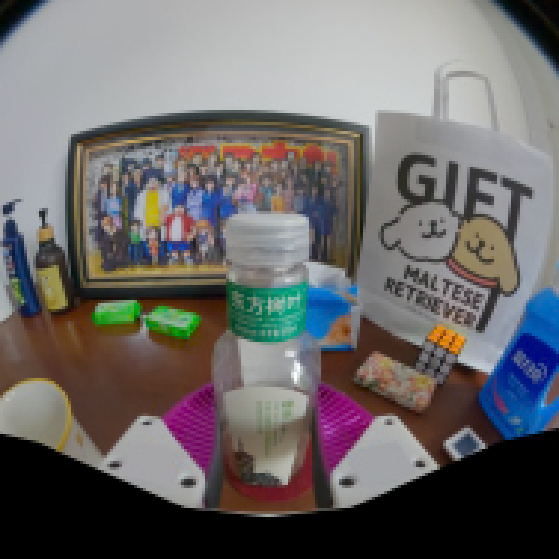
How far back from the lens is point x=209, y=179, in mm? 426 mm
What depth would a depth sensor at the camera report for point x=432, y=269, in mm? 323 mm
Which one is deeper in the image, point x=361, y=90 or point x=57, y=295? point x=361, y=90
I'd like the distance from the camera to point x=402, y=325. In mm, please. 374 mm
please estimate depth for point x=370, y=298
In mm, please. 412 mm
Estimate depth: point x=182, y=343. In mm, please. 345 mm
